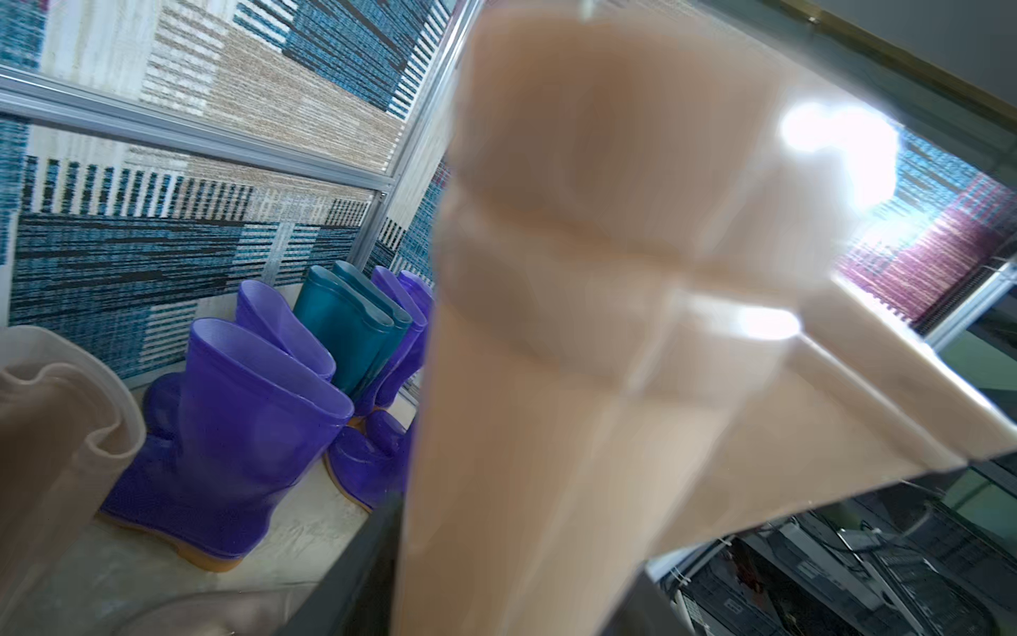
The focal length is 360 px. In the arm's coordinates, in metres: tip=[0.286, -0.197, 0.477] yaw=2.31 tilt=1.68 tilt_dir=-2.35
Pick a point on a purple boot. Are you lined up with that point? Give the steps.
Purple boot: at (199, 491)
Where the gripper would land if it went straight down: (492, 510)
Offset right in the image ≈ -0.170 m
Offset up in the image ≈ 0.228 m
Image right, in the arm's axes = (cos(yaw), sin(yaw)) = (cos(2.31), sin(2.31)) = (-0.674, 0.739)
Image up, in the arm's axes = (-sin(yaw), cos(yaw)) = (-0.739, -0.674)
Move = offset right × image right + offset up × image up = -0.170 × (-0.674, 0.739) + 0.228 × (-0.739, -0.674) = (-0.054, -0.279) m
New position = tip + move = (0.286, -0.197) + (-0.054, -0.279) = (0.232, -0.476) m
Length of the move = √((-0.054)² + (-0.279)²) = 0.284 m
Lined up (within 0.02 m)? 0.284 ≥ 0.02, so no
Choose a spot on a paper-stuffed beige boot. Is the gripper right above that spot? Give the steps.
Paper-stuffed beige boot: at (72, 427)
Where the gripper would land if it went straight down: (492, 510)
Offset right in the image ≈ -0.231 m
Offset up in the image ≈ 0.149 m
Image right, in the arm's axes = (cos(yaw), sin(yaw)) = (cos(2.31), sin(2.31)) = (-0.674, 0.739)
Image up, in the arm's axes = (-sin(yaw), cos(yaw)) = (-0.739, -0.674)
Move = offset right × image right + offset up × image up = -0.231 × (-0.674, 0.739) + 0.149 × (-0.739, -0.674) = (0.046, -0.271) m
New position = tip + move = (0.286, -0.197) + (0.046, -0.271) = (0.332, -0.468) m
Length of the move = √(0.046² + (-0.271)²) = 0.275 m
Lined up (within 0.02 m)? 0.275 ≥ 0.02, so no
